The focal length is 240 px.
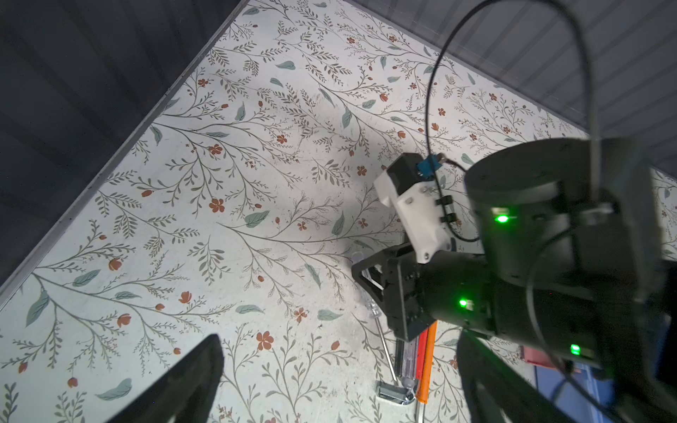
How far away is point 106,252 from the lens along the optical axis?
26.0 cm

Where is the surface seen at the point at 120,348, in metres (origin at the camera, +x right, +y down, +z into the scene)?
(-0.221, 0.129, 0.239)

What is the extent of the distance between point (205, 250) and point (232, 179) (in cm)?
9.2

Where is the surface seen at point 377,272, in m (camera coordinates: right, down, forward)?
(0.045, 0.067, 0.283)

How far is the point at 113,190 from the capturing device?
0.28m

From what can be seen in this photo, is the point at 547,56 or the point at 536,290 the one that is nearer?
the point at 536,290

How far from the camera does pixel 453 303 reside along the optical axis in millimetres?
190

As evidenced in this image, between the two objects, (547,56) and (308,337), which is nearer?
(308,337)

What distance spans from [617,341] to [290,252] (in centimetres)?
27.6

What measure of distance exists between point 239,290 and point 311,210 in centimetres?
12.8

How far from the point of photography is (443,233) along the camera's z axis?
22.0cm

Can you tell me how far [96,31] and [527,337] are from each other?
475mm

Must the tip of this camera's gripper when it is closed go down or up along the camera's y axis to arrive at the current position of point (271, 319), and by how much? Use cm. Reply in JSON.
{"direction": "down", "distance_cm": 6.7}

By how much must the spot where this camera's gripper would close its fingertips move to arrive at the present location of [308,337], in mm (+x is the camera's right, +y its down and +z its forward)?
(-35, 88, 188)

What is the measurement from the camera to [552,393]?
1.000 feet

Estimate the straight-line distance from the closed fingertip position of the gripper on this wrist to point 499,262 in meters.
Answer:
0.11

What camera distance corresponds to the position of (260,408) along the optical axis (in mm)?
251

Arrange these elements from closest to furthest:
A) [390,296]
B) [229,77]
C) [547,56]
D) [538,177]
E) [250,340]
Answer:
1. [538,177]
2. [390,296]
3. [250,340]
4. [229,77]
5. [547,56]

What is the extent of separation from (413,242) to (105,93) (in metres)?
0.39

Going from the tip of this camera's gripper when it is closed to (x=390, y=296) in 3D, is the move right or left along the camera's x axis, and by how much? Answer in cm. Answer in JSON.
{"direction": "right", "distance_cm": 4.6}

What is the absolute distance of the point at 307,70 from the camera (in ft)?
1.33

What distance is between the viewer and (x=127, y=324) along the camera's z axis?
24.6cm

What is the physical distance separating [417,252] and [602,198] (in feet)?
0.40

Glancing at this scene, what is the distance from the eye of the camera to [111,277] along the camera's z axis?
0.837ft

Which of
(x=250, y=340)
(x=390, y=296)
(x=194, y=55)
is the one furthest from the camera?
(x=194, y=55)

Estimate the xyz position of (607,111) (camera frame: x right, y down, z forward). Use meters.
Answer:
(0.601, -0.209, 0.531)

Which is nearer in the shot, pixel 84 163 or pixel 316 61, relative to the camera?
pixel 84 163
